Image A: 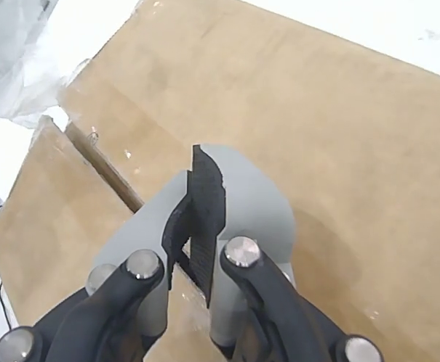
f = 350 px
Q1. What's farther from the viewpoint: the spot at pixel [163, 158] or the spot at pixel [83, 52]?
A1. the spot at pixel [83, 52]

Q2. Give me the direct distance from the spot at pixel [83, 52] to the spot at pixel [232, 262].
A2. 57.1 centimetres

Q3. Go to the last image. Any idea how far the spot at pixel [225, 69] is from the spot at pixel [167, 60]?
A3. 3.8 centimetres

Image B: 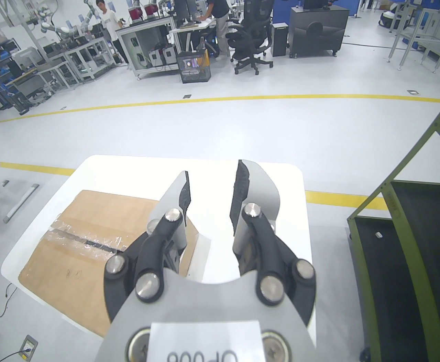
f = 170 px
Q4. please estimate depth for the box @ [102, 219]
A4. 37.3 centimetres

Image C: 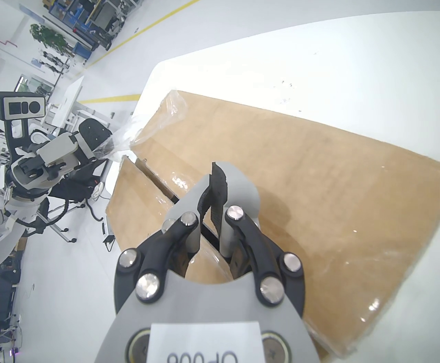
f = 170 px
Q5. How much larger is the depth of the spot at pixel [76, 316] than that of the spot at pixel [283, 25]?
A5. 50.1 centimetres

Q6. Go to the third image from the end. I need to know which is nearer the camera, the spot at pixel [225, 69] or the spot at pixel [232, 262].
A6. the spot at pixel [232, 262]

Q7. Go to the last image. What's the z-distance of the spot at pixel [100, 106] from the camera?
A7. 287.5 centimetres

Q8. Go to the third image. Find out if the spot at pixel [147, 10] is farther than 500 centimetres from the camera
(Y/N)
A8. N

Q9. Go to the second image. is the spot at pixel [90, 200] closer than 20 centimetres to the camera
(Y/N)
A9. N

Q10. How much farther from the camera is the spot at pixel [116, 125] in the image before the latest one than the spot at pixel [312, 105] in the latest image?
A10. 200.5 centimetres

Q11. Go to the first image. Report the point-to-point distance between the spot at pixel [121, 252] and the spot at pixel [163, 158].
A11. 8.1 centimetres

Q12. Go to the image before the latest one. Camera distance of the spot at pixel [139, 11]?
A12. 288.9 centimetres

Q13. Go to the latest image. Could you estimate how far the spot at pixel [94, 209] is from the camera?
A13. 199.4 centimetres

